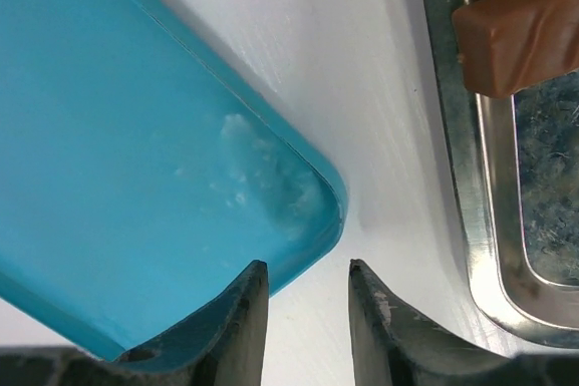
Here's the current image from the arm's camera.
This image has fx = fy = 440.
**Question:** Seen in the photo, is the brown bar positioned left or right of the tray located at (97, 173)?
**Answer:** right

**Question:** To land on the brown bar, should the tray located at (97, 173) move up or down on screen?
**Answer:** up

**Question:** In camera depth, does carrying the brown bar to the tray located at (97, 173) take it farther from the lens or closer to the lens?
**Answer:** farther

